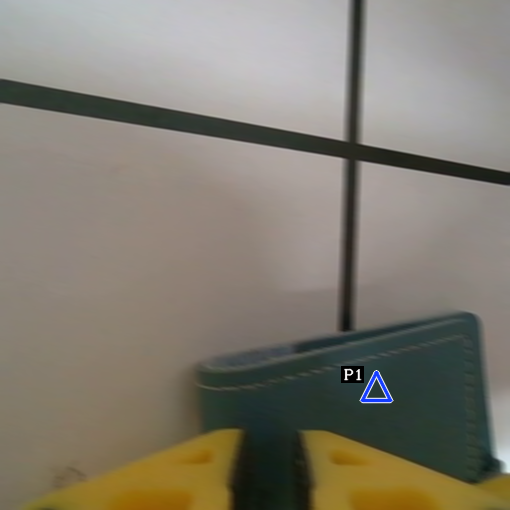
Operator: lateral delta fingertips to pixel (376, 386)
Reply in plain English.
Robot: The off-center distance of pixel (376, 386) from the gripper centerline is 2.1 centimetres right.
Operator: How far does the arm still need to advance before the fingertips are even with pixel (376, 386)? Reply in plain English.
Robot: The approach-axis offset between the TCP and pixel (376, 386) is 1.7 centimetres.
